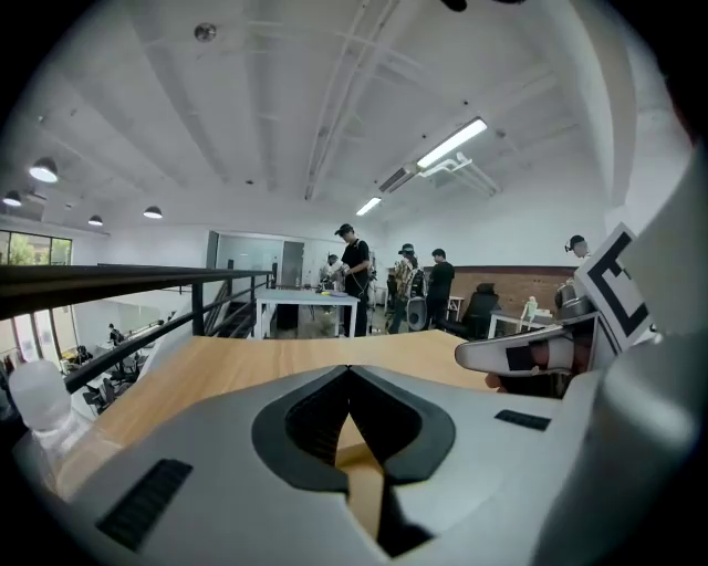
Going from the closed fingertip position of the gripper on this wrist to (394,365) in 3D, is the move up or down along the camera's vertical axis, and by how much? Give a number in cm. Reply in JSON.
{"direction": "down", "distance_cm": 20.7}

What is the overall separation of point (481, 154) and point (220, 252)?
7186 millimetres

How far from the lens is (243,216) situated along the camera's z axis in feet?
13.885

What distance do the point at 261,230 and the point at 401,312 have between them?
4.430 metres

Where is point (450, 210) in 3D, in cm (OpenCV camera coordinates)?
(223.3, -158.6, 312.1)

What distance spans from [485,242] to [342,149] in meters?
3.114

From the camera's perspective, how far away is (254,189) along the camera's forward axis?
13.620 ft

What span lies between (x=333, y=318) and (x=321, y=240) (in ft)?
8.853

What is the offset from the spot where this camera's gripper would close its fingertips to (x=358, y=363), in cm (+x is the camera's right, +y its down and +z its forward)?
(2.6, 19.8, 38.1)

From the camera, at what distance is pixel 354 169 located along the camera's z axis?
320.4 centimetres

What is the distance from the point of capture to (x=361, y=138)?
228.8cm

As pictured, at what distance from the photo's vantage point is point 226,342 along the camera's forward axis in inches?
20.15

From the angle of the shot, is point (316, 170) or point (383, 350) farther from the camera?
point (316, 170)

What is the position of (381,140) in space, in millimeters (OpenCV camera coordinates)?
(554, -2405, 2272)

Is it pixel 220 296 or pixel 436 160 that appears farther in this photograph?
pixel 220 296

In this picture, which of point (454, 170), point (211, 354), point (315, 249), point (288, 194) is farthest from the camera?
point (315, 249)

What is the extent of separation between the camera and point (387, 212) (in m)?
4.934

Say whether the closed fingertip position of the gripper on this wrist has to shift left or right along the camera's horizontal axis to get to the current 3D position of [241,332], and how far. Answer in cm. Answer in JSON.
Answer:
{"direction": "left", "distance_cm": 111.7}

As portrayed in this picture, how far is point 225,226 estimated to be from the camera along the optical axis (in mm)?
4085

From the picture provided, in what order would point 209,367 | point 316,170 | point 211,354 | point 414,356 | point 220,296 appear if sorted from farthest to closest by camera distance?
point 220,296
point 316,170
point 414,356
point 211,354
point 209,367

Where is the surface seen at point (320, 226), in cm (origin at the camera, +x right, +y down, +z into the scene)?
(-87.4, -179.2, 500.8)

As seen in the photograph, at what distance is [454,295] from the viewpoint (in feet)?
10.257

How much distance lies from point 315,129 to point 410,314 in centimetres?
332.3

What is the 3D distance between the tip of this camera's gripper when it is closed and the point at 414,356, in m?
0.538

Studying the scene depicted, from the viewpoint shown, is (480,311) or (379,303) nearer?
(480,311)

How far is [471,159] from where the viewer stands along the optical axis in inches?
62.65

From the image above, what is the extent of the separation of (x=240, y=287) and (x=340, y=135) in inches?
192.19
